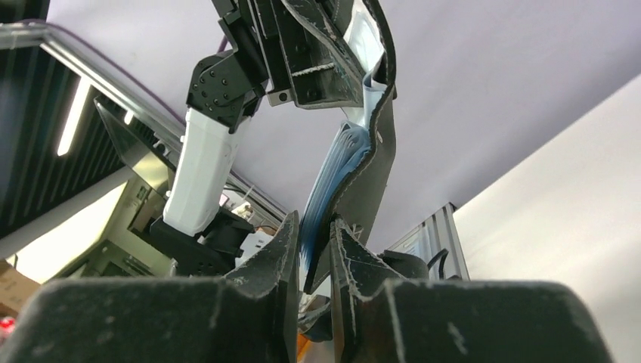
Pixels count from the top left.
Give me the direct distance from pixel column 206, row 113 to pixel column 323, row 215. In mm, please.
Around 245 mm.
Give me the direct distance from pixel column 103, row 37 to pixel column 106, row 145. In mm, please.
Around 3775 mm.
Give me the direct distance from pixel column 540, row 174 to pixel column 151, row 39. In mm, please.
Around 780 mm.
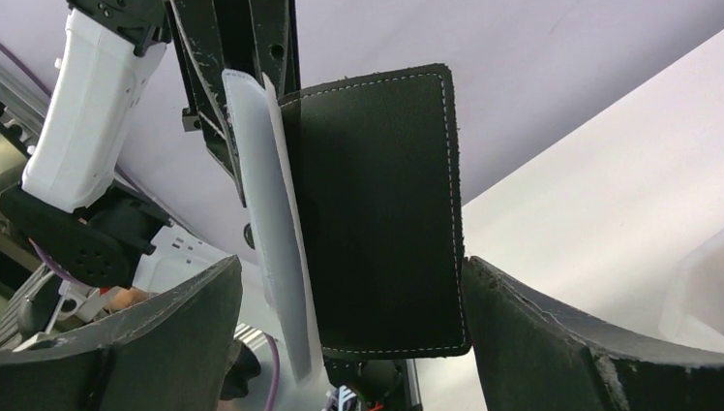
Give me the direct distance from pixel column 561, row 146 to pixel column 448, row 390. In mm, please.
Around 408 mm.
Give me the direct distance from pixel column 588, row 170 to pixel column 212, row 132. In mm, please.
Around 508 mm.
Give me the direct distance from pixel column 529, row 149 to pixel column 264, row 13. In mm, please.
Around 592 mm.
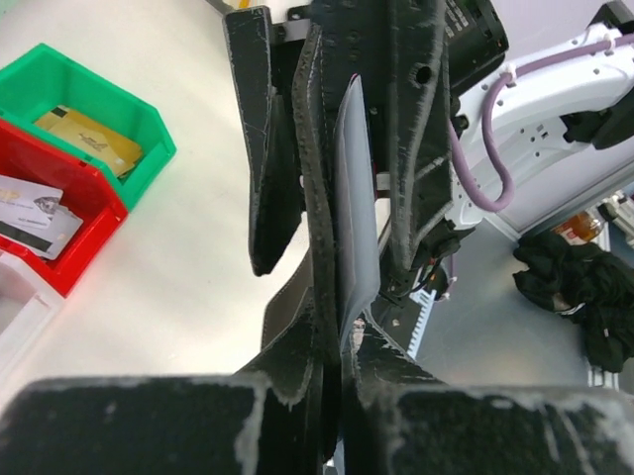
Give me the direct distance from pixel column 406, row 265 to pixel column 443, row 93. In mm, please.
Around 81 mm.
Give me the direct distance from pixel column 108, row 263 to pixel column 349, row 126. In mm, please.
Around 461 mm.
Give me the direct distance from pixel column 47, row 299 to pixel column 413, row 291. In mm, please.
Around 492 mm.
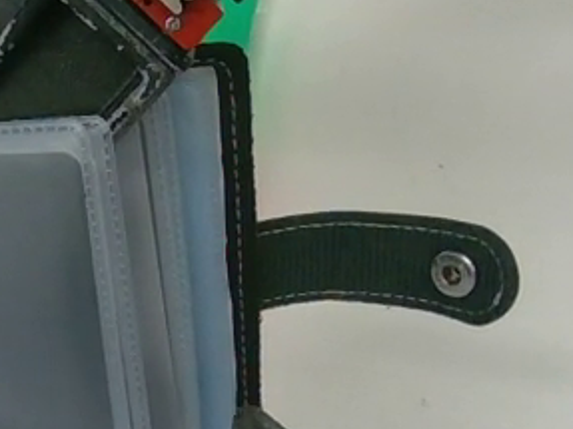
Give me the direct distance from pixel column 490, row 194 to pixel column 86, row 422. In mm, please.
Around 369 mm.
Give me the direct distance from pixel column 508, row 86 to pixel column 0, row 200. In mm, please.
Around 416 mm.
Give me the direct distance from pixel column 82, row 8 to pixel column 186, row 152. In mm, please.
Around 35 mm.
